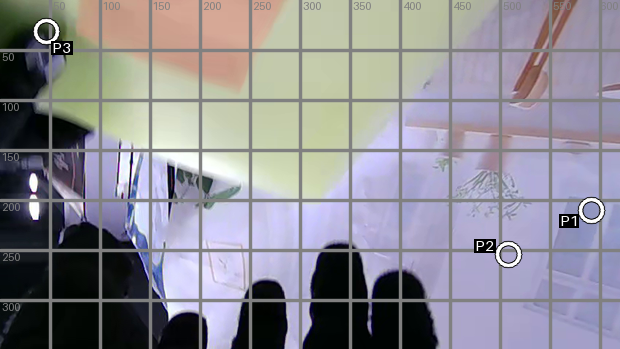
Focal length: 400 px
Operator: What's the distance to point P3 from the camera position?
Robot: 6.4 inches
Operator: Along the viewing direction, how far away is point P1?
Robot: 21.1 inches
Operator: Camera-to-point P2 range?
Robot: 22.8 inches
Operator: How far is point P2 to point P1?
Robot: 4.1 inches
